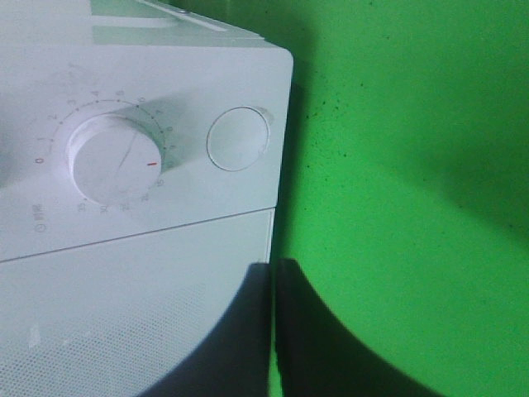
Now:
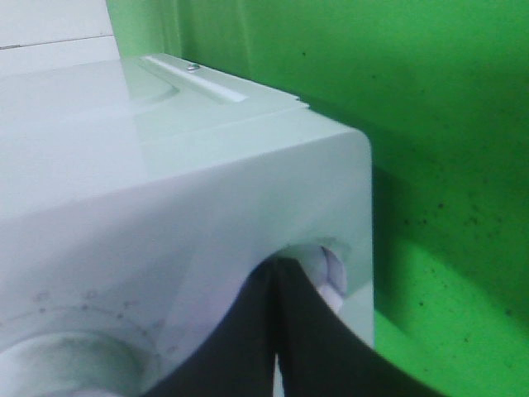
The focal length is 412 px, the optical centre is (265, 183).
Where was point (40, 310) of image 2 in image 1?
[117, 100]
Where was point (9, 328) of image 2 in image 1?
[100, 106]
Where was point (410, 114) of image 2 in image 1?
[317, 52]
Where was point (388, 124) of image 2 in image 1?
[306, 57]
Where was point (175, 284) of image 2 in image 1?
[182, 109]
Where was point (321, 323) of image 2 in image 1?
on the gripper
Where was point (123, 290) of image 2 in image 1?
[157, 103]
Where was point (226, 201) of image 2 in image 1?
[215, 70]
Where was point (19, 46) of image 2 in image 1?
out of view
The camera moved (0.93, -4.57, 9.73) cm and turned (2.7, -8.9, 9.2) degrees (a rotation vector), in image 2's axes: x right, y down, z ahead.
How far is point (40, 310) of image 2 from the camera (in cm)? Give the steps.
Match in image 1: (117, 100)
Lens distortion: small
With the camera's turn undone = (117, 100) rotated by (-2.7, 8.9, -9.2) degrees = (177, 142)
Parallax in y = 142 - 310 = -168 px
Pixels from centre = 142 - 183 = -41 px
Depth = (focal length × move down - pixels from centre × move ahead) / parallax = (412 × (-4.57) - (-41) × 9.73) / (-168) = (-1882.84 - (-398.93)) / (-168) = -1483.91 / (-168) = 8.8 cm
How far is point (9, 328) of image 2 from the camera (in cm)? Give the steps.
Match in image 1: (100, 106)
Lens distortion: small
With the camera's turn undone = (100, 106) rotated by (-2.7, 8.9, -9.2) degrees = (163, 150)
Parallax in y = 150 - 328 = -178 px
Pixels from centre = 150 - 183 = -33 px
Depth = (focal length × move down - pixels from centre × move ahead) / parallax = (412 × (-4.57) - (-33) × 9.73) / (-178) = (-1882.84 - (-321.09)) / (-178) = -1561.75 / (-178) = 8.8 cm
